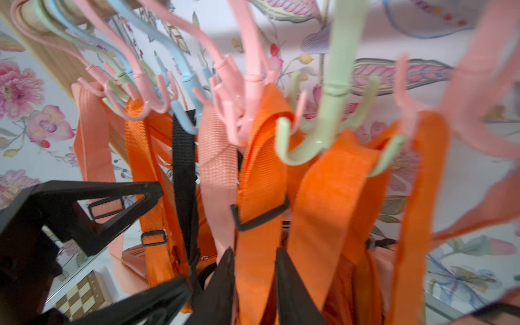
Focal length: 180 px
[request] If the gripper traveled in a straight line from the camera to each object, which trip would be longer, the black strap at [183, 140] or the orange strap at [260, 195]?
[reply] the black strap
[request] If a function returns true when its first argument is nearer the camera, does `check(the orange strap at [260, 195], the black strap at [183, 140])` return true?
[reply] yes
